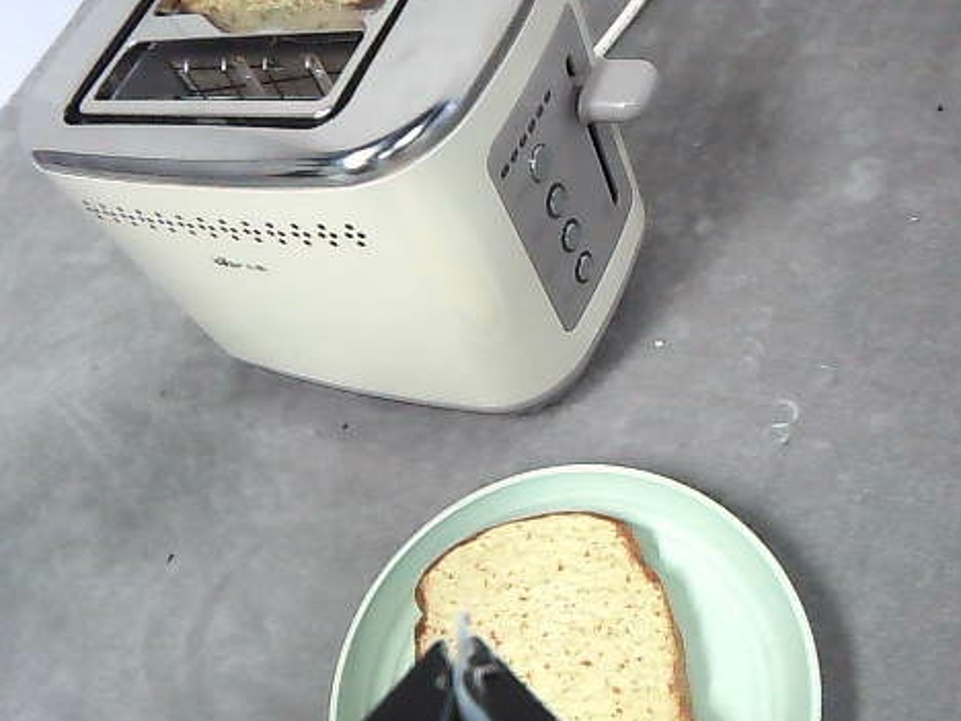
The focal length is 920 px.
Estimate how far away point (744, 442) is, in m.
0.418
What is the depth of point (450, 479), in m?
0.472
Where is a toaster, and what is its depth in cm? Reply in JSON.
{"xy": [387, 202], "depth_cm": 33.7}
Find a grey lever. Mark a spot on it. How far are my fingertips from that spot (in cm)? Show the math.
Where the fingertips would meet: at (459, 664), depth ≈ 13.4 cm
Grey lever: at (619, 89), depth ≈ 37.0 cm
Forward = object depth - fingertip depth = 37.0 - 13.4 = 23.6 cm
Right of the fingertips ≈ 6.3 cm
Down from the fingertips ≈ -18.4 cm
Straight-line distance = √(forward² + right² + down²) = √(23.6² + 6.3² + (-18.4)²) = 30.6 cm
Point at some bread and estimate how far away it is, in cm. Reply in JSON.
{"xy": [559, 590], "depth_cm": 39.3}
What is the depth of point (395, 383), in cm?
46.6
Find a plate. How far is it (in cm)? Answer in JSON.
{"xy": [752, 658], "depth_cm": 36.6}
